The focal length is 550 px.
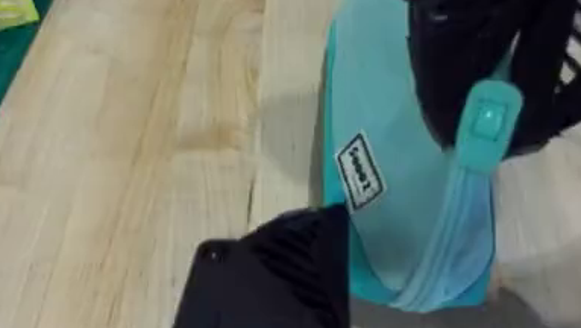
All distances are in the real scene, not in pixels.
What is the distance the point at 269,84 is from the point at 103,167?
110 mm

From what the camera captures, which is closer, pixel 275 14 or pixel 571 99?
pixel 571 99

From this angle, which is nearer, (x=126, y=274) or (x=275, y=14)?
(x=126, y=274)

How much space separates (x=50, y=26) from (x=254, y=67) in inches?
5.24

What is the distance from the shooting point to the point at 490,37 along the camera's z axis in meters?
0.161

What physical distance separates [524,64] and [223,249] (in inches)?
4.22

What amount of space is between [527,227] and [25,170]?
0.278m

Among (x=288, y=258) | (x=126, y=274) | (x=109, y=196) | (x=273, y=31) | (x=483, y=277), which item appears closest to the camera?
(x=288, y=258)

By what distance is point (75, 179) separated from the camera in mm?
312

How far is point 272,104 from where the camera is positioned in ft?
1.135

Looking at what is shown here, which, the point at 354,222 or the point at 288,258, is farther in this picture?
the point at 354,222

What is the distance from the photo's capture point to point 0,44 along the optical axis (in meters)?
0.362

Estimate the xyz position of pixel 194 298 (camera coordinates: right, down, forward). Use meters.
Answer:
(-0.023, 0.033, 0.140)

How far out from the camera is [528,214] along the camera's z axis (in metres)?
0.306

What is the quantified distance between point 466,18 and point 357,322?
0.165 m

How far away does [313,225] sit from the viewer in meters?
0.171

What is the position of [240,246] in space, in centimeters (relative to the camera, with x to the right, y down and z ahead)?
(-1.4, 2.3, 15.8)

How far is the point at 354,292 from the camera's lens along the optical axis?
0.232m

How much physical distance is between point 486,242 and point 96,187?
206mm

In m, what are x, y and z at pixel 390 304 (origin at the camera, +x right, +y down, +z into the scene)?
(0.041, 0.058, 0.223)

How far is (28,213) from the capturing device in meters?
0.300

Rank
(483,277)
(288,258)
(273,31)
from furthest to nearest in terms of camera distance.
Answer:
(273,31), (483,277), (288,258)

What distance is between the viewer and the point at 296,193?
310 mm
